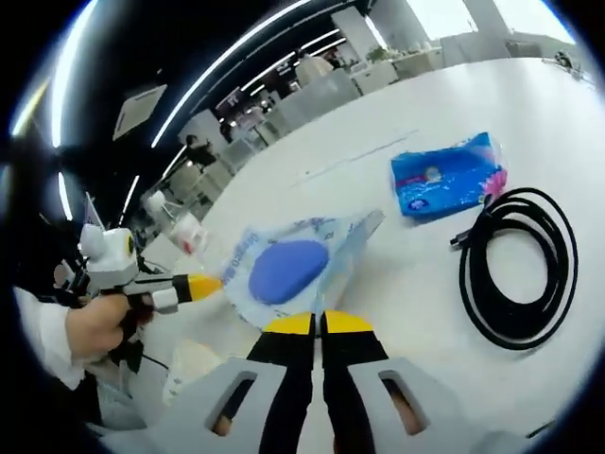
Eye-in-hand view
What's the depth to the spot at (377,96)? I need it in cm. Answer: 62.0cm
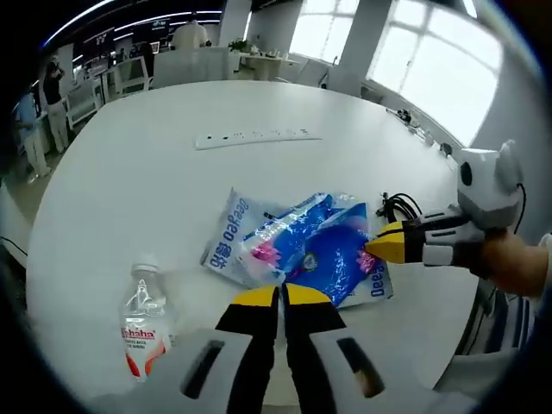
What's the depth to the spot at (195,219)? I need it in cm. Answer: 20.9cm
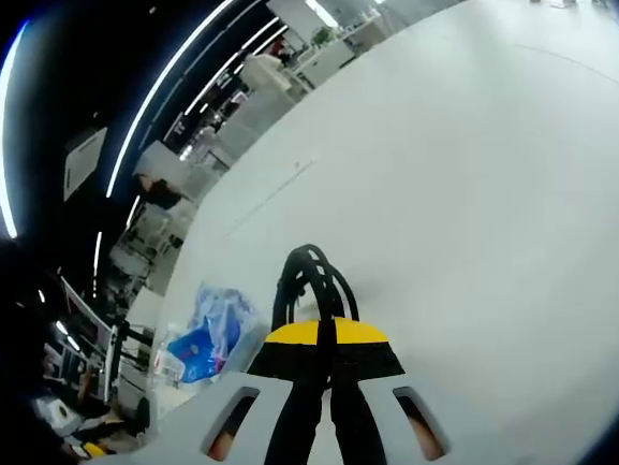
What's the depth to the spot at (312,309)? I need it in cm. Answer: 21.3cm
